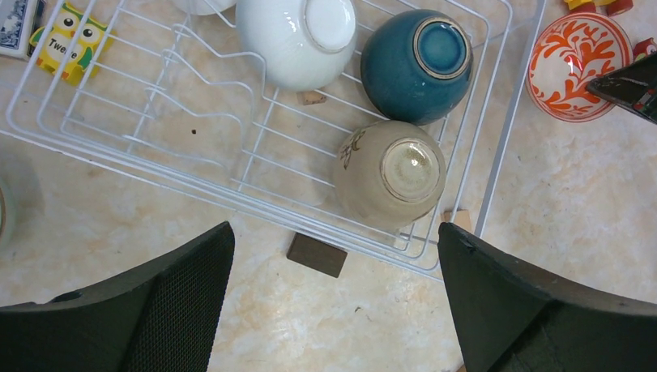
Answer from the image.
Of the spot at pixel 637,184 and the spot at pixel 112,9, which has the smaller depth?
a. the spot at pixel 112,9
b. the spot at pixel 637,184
a. the spot at pixel 112,9

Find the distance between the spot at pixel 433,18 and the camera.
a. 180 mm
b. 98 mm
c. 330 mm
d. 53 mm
c. 330 mm

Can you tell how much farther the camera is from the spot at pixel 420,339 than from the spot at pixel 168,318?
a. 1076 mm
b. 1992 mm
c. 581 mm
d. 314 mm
d. 314 mm

